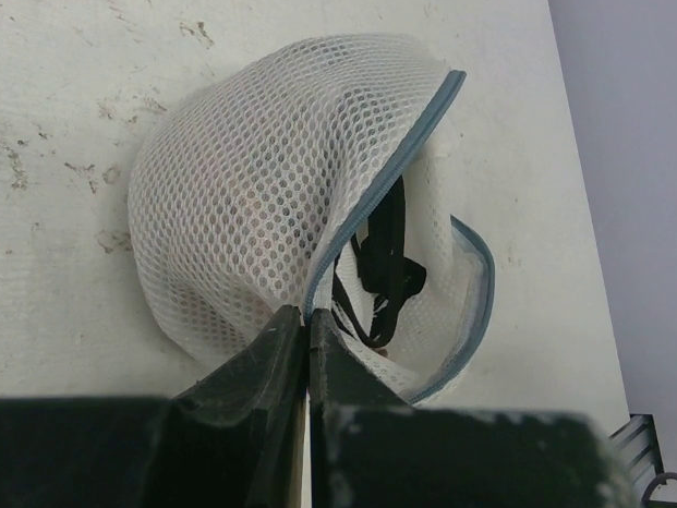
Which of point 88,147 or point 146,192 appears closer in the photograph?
point 146,192

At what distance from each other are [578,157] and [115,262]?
0.651m

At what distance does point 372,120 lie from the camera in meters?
0.153

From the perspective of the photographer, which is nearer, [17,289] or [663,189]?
[17,289]

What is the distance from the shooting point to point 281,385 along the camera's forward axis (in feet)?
0.285

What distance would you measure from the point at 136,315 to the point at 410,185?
0.152 m

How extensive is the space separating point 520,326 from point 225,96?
0.383 metres

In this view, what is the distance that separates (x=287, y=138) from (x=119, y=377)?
0.430 ft

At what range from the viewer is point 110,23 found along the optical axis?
0.763 feet

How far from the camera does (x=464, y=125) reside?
46.3 cm

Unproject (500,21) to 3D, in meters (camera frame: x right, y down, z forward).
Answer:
(0.194, -0.278, 0.572)

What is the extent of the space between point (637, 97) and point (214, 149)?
27.79 inches

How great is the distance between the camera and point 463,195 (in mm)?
436

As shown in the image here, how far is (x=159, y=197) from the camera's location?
17.5cm

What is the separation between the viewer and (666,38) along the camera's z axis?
0.648 metres

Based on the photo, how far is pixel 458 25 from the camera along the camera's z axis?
0.495 m

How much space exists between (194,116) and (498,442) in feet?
0.584

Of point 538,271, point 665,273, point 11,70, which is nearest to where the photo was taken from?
point 11,70

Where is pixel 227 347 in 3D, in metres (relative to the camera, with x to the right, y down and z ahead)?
(-0.047, 0.040, 0.199)

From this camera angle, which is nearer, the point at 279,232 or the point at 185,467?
the point at 185,467

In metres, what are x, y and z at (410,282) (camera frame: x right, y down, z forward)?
(0.037, 0.015, 0.243)

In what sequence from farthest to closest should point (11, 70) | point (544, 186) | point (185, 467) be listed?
point (544, 186) → point (11, 70) → point (185, 467)

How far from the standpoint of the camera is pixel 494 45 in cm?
54.6
